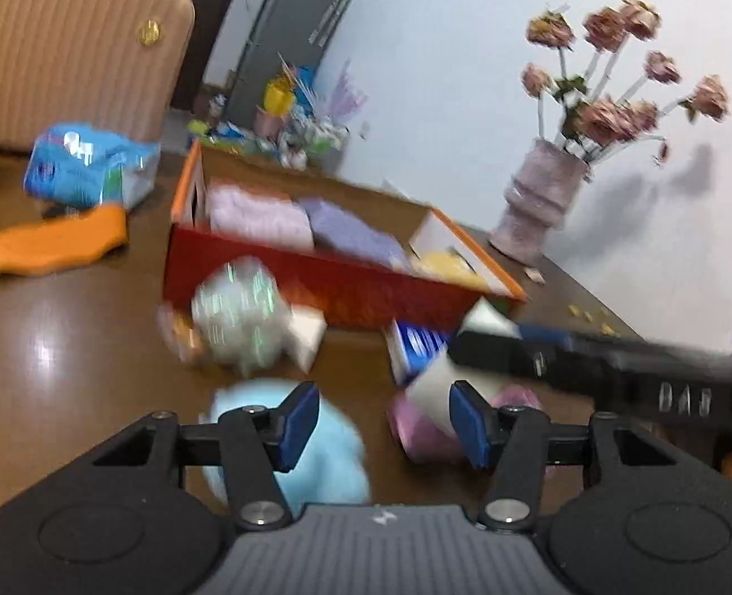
Q: How far off is the blue bag located at (x=91, y=171) from whoever took this picture?
A: 332 mm.
Q: How far off is pixel (x=251, y=70) from whoever took this picture?
A: 2609 mm.
Q: How far off is the suitcase located at (x=74, y=53) from whoever took this picture?
A: 335 mm.
Q: How far off is the light blue fluffy ball located at (x=327, y=452) from whoever took this picture?
A: 198 mm.
Q: How far off is the flower vase located at (x=546, y=199) from whoever took this picture?
A: 727 mm.
Q: How far off is the table located at (x=52, y=362) from whoever took this picture?
A: 199 mm.
Q: Say the depth of the pale sparkly plush located at (x=237, y=317).
A: 245 mm.
